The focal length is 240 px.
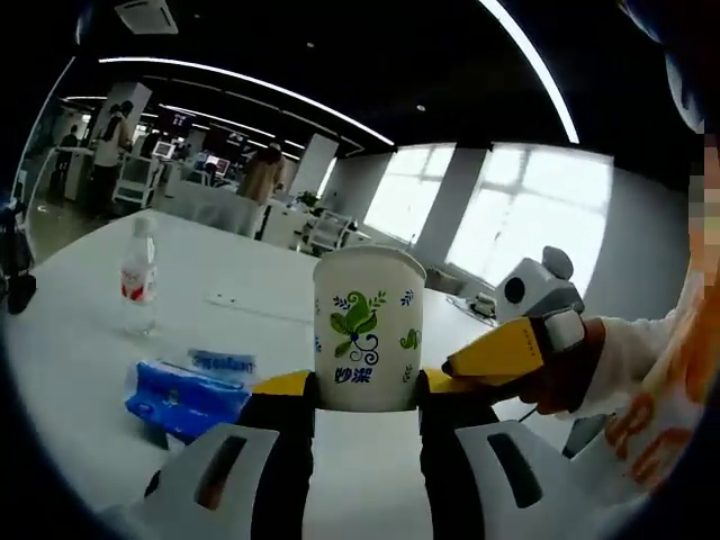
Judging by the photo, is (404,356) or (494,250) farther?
(494,250)

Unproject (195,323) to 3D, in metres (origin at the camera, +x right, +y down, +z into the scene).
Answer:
(-0.296, 0.097, 0.323)

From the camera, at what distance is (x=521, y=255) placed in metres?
2.130

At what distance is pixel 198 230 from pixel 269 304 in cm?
54.4

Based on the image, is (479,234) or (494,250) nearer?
(494,250)

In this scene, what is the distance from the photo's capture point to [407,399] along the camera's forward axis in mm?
90

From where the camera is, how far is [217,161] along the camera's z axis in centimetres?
256.0

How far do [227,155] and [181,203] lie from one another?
242.2 cm

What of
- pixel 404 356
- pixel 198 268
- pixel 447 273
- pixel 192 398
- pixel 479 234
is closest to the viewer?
pixel 404 356

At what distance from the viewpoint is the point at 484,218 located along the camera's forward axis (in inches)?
102.66

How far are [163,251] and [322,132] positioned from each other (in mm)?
5761

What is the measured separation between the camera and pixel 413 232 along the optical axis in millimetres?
3608

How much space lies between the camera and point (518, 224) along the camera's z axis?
221.9cm

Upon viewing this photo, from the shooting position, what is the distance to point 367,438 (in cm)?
26.5

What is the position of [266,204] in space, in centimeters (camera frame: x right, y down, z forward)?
(-119.3, -74.7, 257.0)

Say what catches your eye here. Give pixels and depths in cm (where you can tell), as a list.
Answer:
- thin white strip (253,307): 47.1 cm
- white table (68,349)
- blue tissue pack (180,394): 16.0 cm
- white paper cup (367,324): 9.4 cm
- small water bottle (137,287)

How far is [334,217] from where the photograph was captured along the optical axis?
3.426 meters

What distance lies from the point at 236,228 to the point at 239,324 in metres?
0.772
